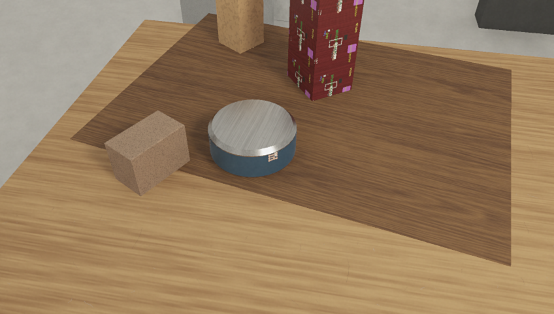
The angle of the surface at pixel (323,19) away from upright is 0 degrees.
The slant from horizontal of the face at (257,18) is 90 degrees.
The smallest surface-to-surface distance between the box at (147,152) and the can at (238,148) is 2.1 centimetres.
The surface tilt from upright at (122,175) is 0 degrees.
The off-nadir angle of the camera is 47 degrees.
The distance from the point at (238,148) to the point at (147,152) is 7.8 centimetres.
